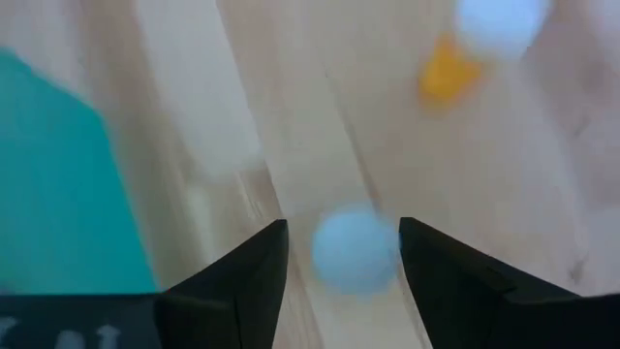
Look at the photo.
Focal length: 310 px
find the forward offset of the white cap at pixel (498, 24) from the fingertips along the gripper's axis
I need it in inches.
0.4 in

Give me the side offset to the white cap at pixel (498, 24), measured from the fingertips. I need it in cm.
right: 4.7 cm

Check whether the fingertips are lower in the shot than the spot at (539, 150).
yes

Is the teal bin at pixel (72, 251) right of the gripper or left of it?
left

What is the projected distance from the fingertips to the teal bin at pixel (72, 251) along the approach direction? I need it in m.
0.047 m

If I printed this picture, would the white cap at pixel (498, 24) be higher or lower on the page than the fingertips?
higher

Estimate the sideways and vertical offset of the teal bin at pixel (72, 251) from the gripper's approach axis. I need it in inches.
left: 5.5 in, down: 1.5 in

